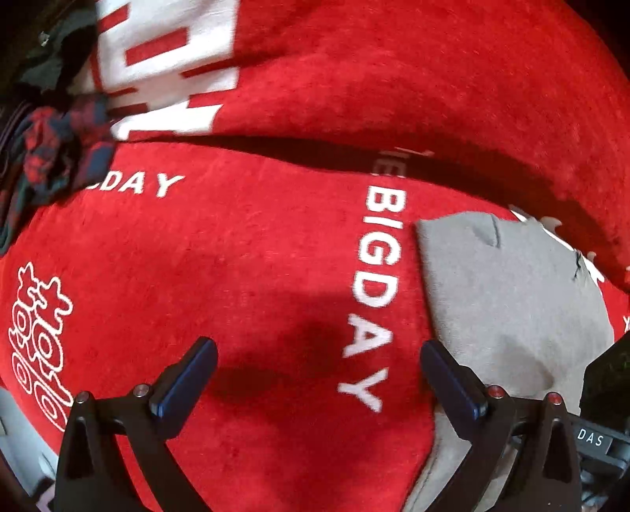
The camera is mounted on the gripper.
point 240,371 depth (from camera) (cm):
16.7
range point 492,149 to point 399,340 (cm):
18.0
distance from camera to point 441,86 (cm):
12.0
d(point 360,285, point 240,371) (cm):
11.7
